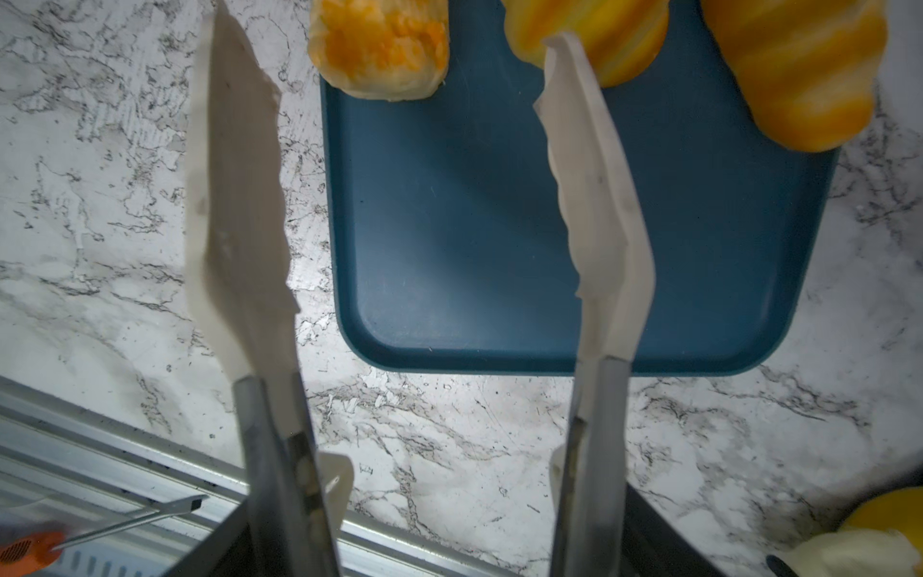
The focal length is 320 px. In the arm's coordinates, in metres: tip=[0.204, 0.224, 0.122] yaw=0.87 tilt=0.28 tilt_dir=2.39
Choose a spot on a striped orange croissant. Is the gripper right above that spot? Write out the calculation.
Striped orange croissant: pixel (620, 29)
Spot straight below the gripper: (442, 330)
Error right in the picture ≈ 0.073 m
Error up in the picture ≈ 0.135 m
Picture right, in the arm's axes = (cos(yaw), sin(yaw)) = (cos(0.87), sin(0.87)) = (0.645, 0.764)
Picture up, in the arm's axes = (-sin(yaw), cos(yaw)) = (-0.764, 0.645)
Move = error right * picture right + error up * picture up = 0.073 * (0.645, 0.764) + 0.135 * (-0.764, 0.645) = (-0.056, 0.143) m
Target = tip + move = (0.204, 0.224) + (-0.056, 0.143) = (0.148, 0.367) m
Distance to move = sqrt((-0.056)^2 + 0.143^2) = 0.154 m
Lined up (within 0.02 m)? 0.154 >= 0.02, so no
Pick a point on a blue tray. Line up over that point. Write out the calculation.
Blue tray: pixel (456, 275)
Spot straight below the gripper: (442, 330)
Error right in the picture ≈ 0.009 m
Error up in the picture ≈ 0.033 m
Picture right, in the arm's axes = (cos(yaw), sin(yaw)) = (cos(0.87), sin(0.87)) = (0.645, 0.764)
Picture up, in the arm's axes = (-sin(yaw), cos(yaw)) = (-0.764, 0.645)
Move = error right * picture right + error up * picture up = 0.009 * (0.645, 0.764) + 0.033 * (-0.764, 0.645) = (-0.019, 0.028) m
Target = tip + move = (0.204, 0.224) + (-0.019, 0.028) = (0.185, 0.252) m
Distance to move = sqrt((-0.019)^2 + 0.028^2) = 0.034 m
Lined up before the move (within 0.02 m)? 0.034 >= 0.02, so no
